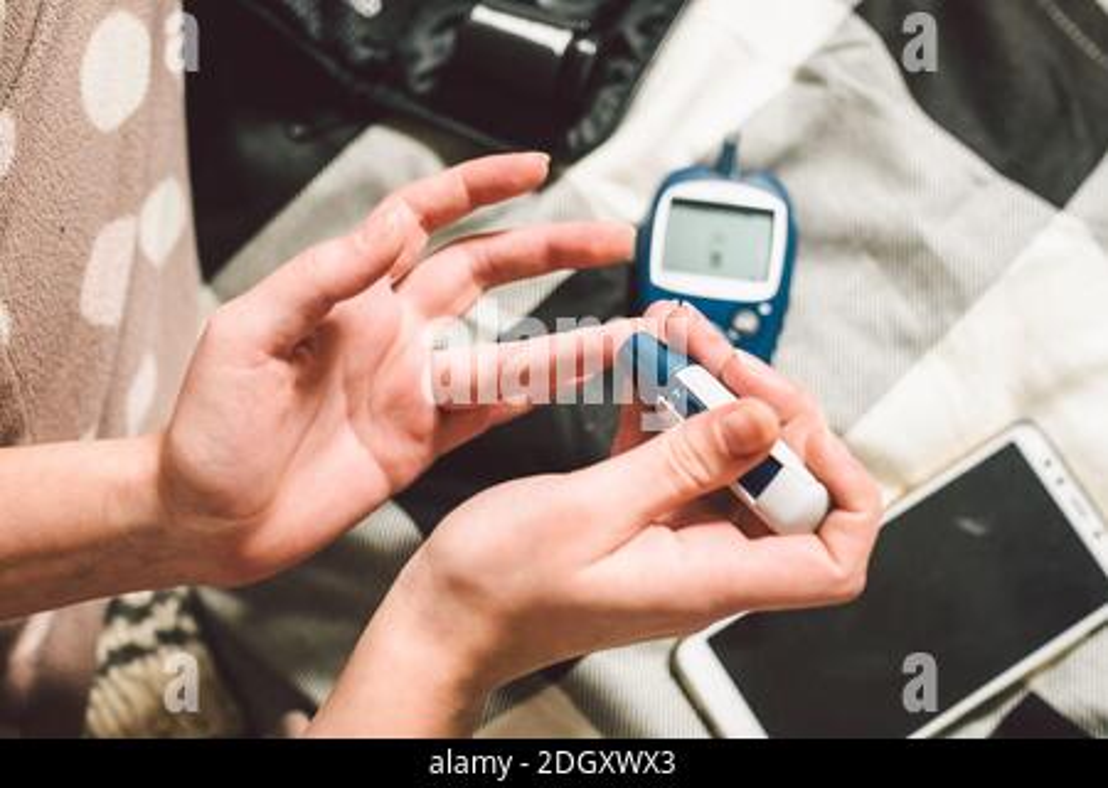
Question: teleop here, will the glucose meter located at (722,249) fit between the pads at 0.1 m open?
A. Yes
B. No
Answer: A

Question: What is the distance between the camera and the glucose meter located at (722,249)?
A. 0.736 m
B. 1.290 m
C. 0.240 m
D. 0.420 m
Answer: A

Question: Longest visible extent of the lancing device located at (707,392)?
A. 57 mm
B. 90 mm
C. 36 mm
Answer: B

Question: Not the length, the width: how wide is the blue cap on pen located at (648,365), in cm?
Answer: 1.7 cm.

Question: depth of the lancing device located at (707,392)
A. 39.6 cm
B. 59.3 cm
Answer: B

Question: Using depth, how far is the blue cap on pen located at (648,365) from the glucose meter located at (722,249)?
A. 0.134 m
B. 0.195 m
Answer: A

